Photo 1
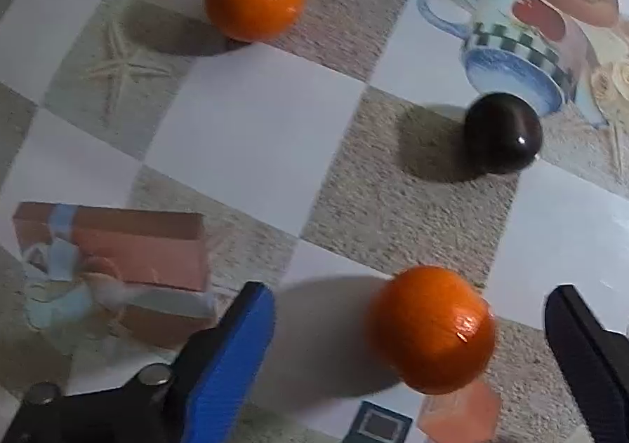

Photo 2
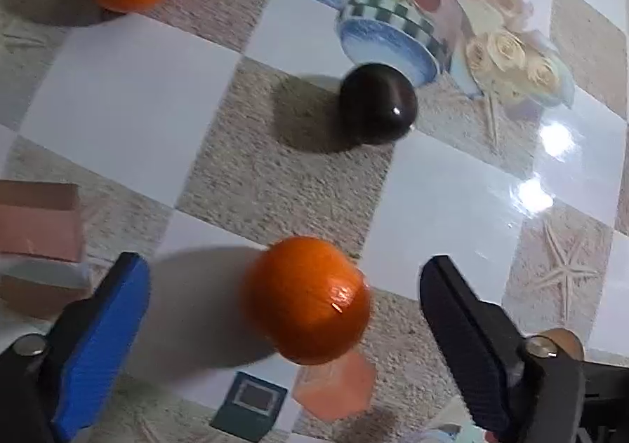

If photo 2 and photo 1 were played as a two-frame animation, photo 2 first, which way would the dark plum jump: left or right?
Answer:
right
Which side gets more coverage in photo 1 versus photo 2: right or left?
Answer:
left
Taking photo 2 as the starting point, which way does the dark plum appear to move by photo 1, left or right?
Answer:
right
